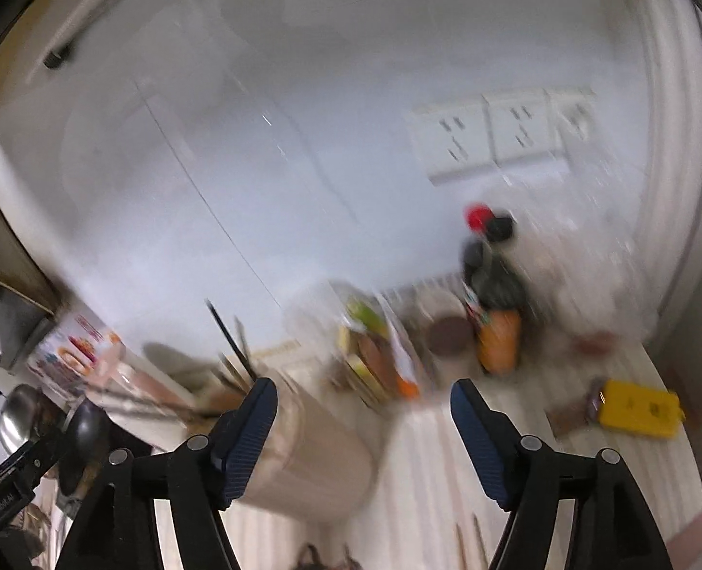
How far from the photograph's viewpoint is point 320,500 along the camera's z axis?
0.808ft

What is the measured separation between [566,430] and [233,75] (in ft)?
1.85

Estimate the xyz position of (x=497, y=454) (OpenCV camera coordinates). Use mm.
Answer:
(39, 45, 64)

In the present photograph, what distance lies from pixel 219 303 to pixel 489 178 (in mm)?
425

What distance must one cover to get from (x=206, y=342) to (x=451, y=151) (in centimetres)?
49.4

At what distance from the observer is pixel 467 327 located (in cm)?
32.7

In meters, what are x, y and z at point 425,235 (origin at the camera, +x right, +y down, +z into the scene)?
(0.098, -0.067, 0.385)

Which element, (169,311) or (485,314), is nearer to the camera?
(485,314)

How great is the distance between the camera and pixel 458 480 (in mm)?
270

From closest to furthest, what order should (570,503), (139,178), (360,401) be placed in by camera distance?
(570,503), (139,178), (360,401)

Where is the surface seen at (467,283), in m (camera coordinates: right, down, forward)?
(0.149, -0.003, 0.363)

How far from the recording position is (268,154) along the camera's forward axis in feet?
1.00

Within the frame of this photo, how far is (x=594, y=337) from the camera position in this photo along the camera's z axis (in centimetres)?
27.0

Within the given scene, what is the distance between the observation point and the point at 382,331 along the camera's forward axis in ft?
1.24

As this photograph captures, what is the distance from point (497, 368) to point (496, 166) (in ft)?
0.85

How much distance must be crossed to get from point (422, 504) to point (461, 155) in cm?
41.2

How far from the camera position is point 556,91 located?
201 mm

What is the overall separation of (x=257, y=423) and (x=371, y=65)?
321 mm

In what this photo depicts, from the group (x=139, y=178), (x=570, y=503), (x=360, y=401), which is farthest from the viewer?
(x=360, y=401)

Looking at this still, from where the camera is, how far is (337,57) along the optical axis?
0.786 feet

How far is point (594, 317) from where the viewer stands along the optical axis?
25.3 centimetres

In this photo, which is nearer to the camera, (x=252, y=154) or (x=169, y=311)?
(x=252, y=154)

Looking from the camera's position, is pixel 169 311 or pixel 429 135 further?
pixel 169 311
